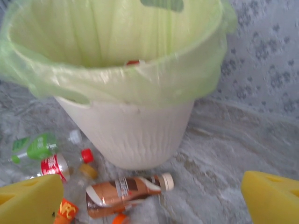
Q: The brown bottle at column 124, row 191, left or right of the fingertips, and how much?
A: Left by 47 millimetres.
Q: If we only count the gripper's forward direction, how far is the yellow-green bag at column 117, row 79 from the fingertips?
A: 85 millimetres.
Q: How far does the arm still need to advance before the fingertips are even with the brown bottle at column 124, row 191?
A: 163 millimetres.
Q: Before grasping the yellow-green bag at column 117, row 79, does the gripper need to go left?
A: Yes.
